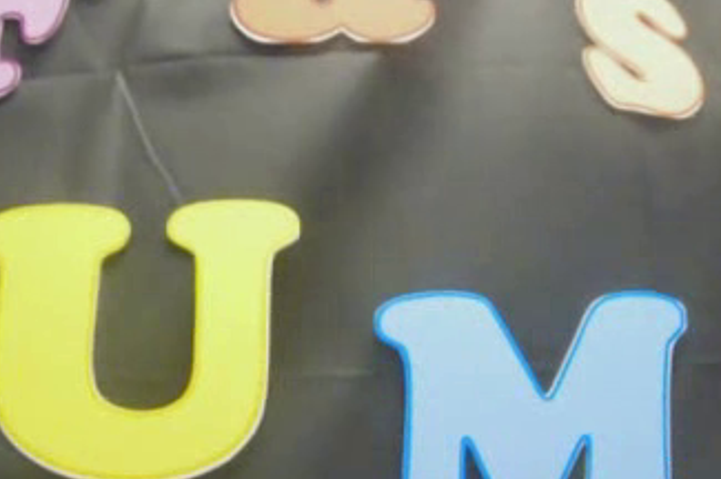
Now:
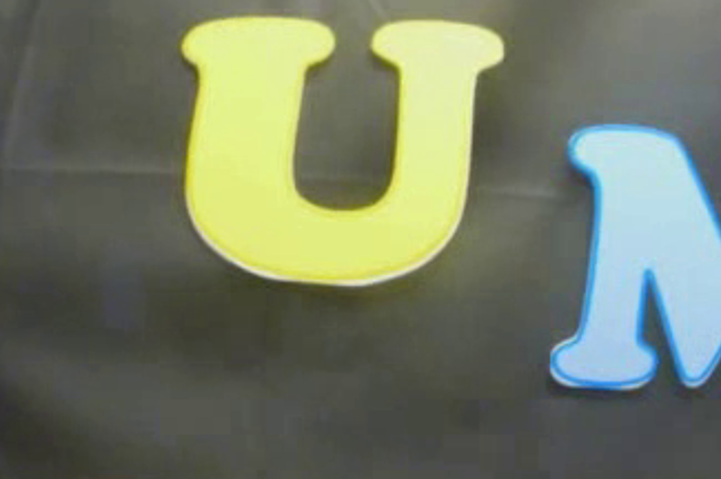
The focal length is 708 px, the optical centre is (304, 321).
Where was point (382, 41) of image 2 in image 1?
[176, 225]
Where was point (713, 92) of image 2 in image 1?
[524, 239]
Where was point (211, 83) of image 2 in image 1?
[10, 278]
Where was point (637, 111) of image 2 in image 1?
[445, 272]
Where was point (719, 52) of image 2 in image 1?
[529, 195]
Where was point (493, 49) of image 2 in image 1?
[289, 227]
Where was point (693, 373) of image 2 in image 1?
out of view
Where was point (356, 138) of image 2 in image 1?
[155, 332]
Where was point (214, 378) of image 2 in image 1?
out of view
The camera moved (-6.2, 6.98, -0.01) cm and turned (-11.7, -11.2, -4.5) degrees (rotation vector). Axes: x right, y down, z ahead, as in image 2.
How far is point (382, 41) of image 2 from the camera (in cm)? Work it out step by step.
Match in image 1: (176, 225)
Lens distortion: too large to triangulate
Depth ≈ 71.6 cm
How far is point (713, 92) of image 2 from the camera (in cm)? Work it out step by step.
Match in image 1: (524, 239)
Lens distortion: too large to triangulate
Depth ≈ 67.3 cm
